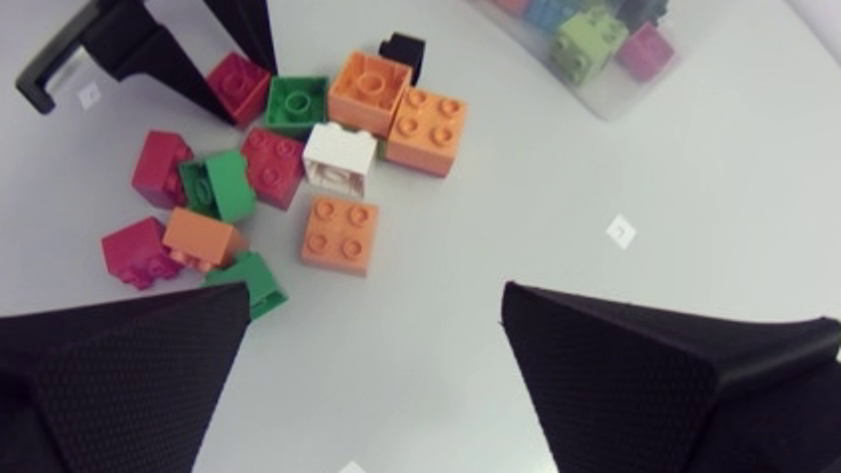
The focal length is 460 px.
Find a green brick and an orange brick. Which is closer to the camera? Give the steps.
Green brick: at (300, 92), depth ≈ 23.8 cm
Orange brick: at (334, 242), depth ≈ 20.8 cm
Compare the depths: 20.8 < 23.8
Closer to the camera: orange brick
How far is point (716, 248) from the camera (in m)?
0.232
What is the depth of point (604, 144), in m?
0.258
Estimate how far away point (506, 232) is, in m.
0.233
